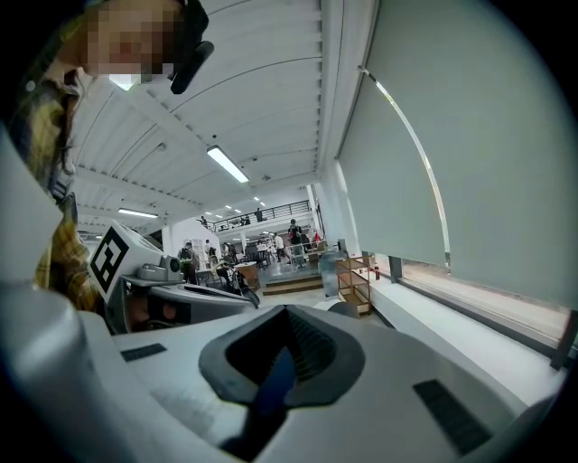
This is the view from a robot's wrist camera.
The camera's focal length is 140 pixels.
Which sits closer to the camera, the spot at x=332, y=215 or the spot at x=220, y=150, in this frame? Answer: The spot at x=220, y=150
Roughly how much farther back than the spot at x=332, y=185 is the spot at x=195, y=215? Answer: Approx. 4.8 ft
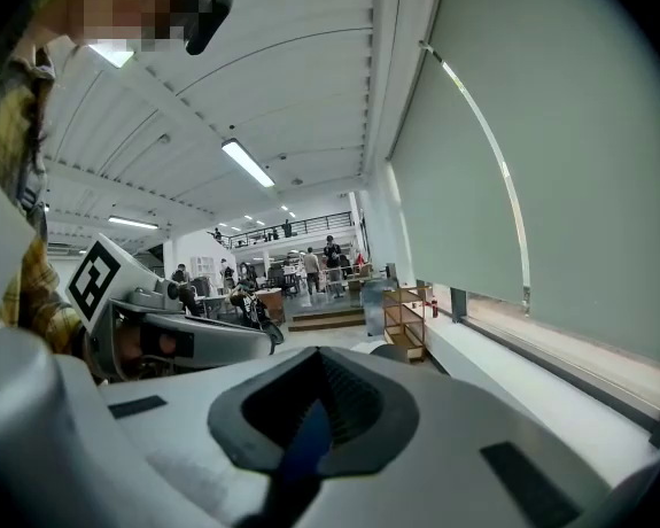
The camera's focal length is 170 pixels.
Which sits closer to the camera, the spot at x=417, y=196 or the spot at x=257, y=225, in this frame? Answer: The spot at x=417, y=196
